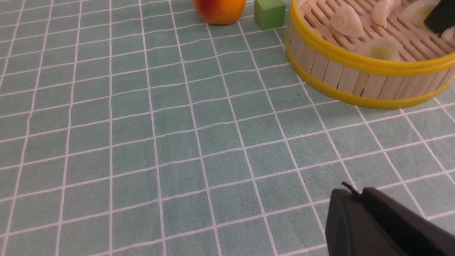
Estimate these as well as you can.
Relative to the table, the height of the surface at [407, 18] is 2.8 cm.
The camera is 29.5 cm above the table.
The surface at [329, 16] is 2.8 cm above the table.
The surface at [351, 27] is 3.7 cm above the table.
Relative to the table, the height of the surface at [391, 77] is 5.0 cm.
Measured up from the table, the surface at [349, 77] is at 3.9 cm.
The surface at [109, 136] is 0.0 cm above the table.
